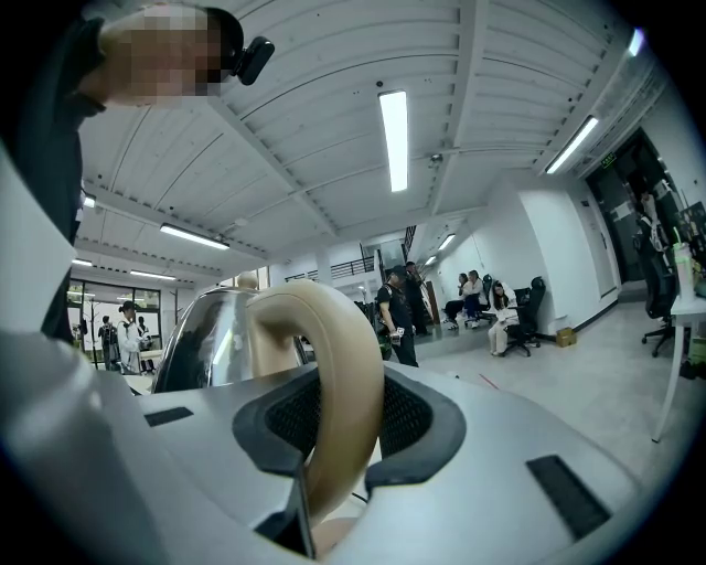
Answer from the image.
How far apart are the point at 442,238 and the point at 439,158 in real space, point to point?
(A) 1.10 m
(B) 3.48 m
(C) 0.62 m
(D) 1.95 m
B

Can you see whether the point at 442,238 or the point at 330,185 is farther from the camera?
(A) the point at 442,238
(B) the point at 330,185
A

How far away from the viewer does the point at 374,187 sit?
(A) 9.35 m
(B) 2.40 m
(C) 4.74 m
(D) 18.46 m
B

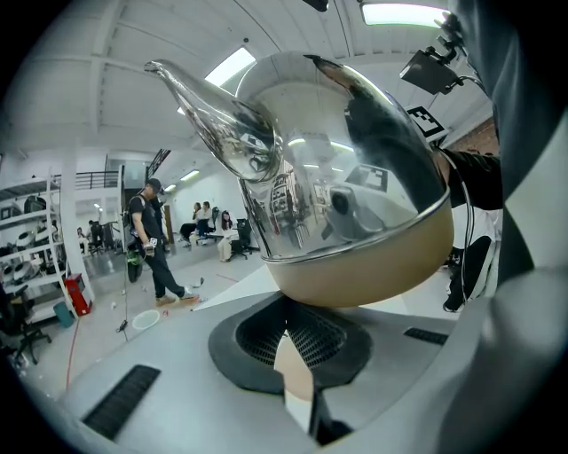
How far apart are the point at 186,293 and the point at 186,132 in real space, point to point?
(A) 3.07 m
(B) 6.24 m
A

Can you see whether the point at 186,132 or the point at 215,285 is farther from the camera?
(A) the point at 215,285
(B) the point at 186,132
B

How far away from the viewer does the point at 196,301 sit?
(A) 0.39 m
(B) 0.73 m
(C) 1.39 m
C

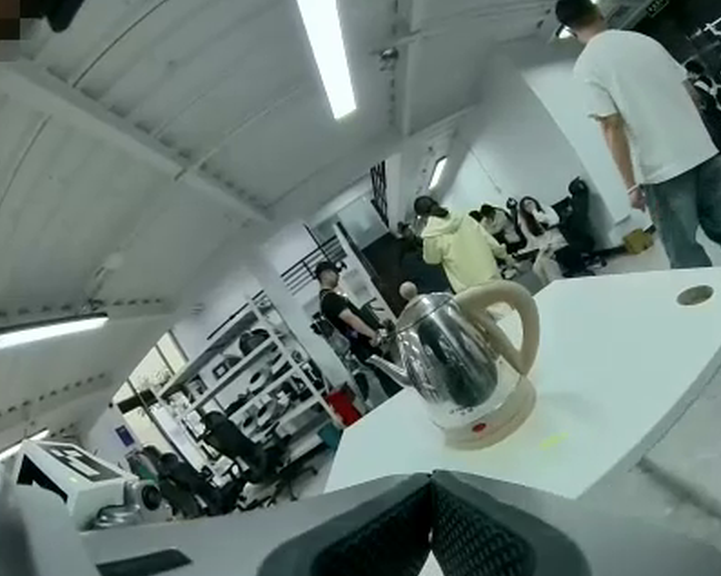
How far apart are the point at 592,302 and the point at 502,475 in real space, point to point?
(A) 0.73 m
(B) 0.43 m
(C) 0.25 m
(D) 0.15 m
B

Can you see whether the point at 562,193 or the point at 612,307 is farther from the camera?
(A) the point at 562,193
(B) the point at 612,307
A

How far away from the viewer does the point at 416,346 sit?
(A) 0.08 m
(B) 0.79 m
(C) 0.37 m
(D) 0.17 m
C

